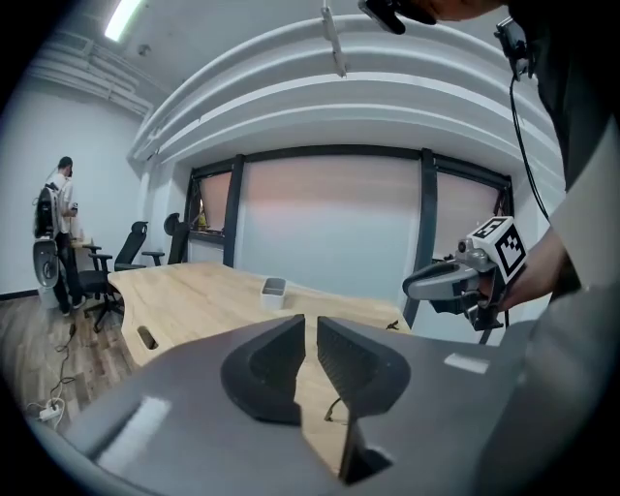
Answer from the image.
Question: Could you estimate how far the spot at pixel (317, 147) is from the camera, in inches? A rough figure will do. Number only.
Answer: 43

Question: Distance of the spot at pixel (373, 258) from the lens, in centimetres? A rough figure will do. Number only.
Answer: 106

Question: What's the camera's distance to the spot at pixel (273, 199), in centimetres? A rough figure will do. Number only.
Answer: 130

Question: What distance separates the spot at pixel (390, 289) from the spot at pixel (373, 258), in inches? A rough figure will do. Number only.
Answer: 11

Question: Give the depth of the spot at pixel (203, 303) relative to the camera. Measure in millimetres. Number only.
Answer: 474

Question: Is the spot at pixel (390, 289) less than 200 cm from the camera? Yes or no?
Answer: yes

